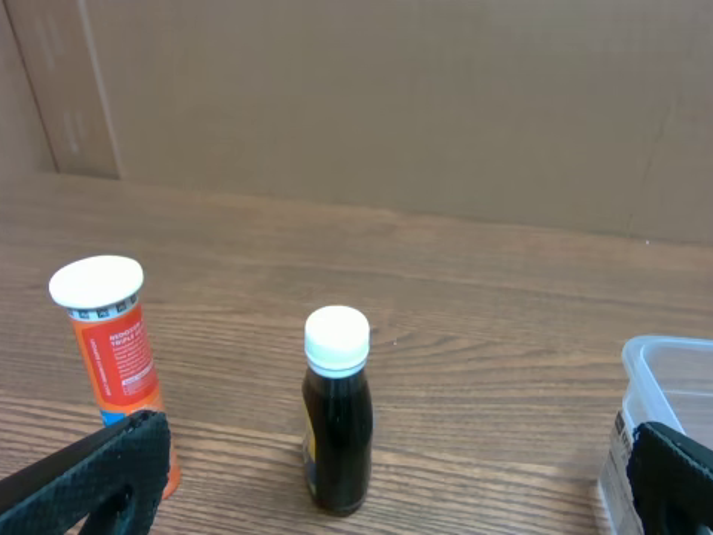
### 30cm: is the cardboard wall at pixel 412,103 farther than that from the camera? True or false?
true

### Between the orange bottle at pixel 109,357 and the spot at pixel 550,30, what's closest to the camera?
The nearer to the camera, of the orange bottle at pixel 109,357 and the spot at pixel 550,30, is the orange bottle at pixel 109,357.

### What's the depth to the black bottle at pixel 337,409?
Measured from the camera, the black bottle at pixel 337,409 is 22.3cm away.

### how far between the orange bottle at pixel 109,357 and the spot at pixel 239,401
A straight line from the orange bottle at pixel 109,357 to the spot at pixel 239,401 would be 13.1cm long.

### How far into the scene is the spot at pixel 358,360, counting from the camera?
The distance between the camera and the spot at pixel 358,360 comes out to 21.9cm.

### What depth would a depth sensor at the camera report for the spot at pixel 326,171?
The spot at pixel 326,171 lies at roughly 60.7cm from the camera.

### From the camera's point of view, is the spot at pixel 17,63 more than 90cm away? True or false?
false

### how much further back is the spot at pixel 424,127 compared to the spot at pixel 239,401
The range offset of the spot at pixel 424,127 beyond the spot at pixel 239,401 is 22.9cm.

